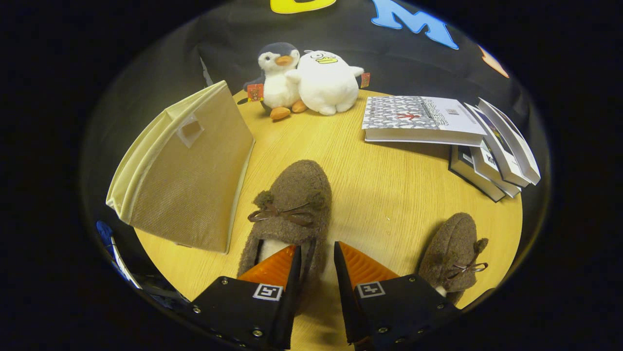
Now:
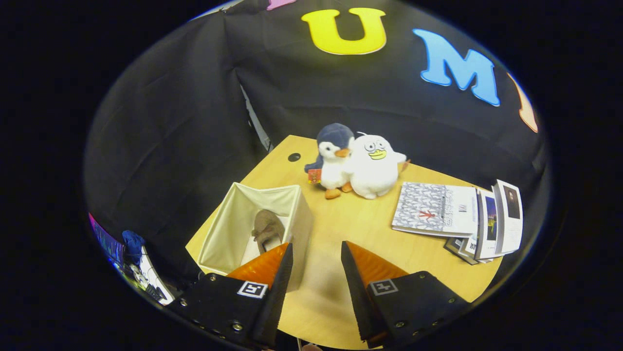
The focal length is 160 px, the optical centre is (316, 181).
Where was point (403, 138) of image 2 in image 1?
hidden
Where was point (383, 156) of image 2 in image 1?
[333, 61]
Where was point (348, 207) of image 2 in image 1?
[300, 125]
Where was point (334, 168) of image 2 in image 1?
[277, 80]
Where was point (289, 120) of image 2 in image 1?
[243, 76]
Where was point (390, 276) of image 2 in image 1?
on the gripper
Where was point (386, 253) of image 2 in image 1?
[364, 171]
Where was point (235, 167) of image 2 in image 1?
hidden
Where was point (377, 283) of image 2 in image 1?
on the gripper
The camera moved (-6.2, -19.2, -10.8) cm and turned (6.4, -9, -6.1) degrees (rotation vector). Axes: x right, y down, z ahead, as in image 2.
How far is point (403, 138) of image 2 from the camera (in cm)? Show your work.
In image 1: hidden, so can't triangulate
Depth: about 57.2 cm
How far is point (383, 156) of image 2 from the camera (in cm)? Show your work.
In image 1: (333, 61)
Lens distortion: too large to triangulate
Depth: about 38.4 cm
